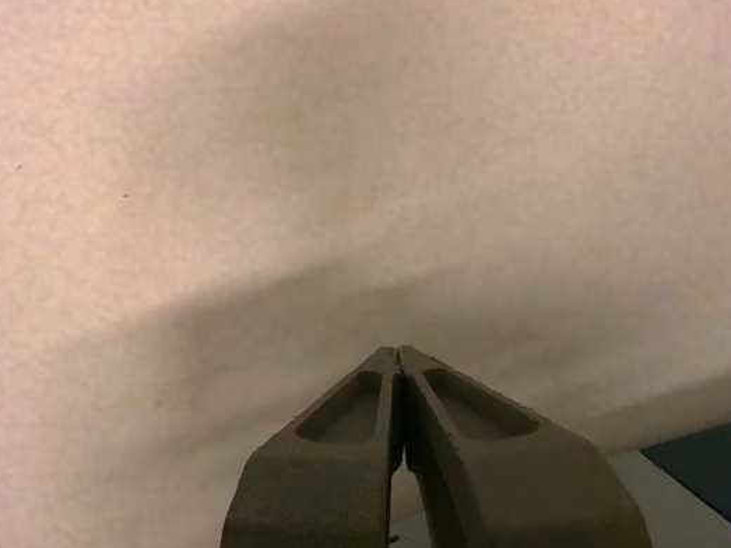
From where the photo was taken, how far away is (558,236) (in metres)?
0.180

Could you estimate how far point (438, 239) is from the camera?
17.7 cm

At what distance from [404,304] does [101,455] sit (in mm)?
95

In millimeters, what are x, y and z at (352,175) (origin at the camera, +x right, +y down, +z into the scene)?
(-4, -28, 174)

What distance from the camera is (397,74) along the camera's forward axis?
0.172 meters

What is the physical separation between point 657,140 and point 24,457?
204mm

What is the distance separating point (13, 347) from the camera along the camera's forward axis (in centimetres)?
16.6

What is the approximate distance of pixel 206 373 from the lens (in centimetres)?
17.0

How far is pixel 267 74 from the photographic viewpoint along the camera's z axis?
16.9 centimetres

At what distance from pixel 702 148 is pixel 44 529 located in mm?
221

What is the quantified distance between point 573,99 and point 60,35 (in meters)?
0.146

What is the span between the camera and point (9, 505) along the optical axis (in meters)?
0.168

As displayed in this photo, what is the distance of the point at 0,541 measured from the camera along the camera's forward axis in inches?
6.63

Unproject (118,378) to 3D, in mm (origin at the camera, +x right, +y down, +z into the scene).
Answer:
(-69, 29, 168)

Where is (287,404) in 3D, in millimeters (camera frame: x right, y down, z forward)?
(-22, 37, 172)

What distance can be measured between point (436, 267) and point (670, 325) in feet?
0.238

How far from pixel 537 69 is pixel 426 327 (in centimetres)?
8.2

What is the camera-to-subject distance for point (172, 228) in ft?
0.559
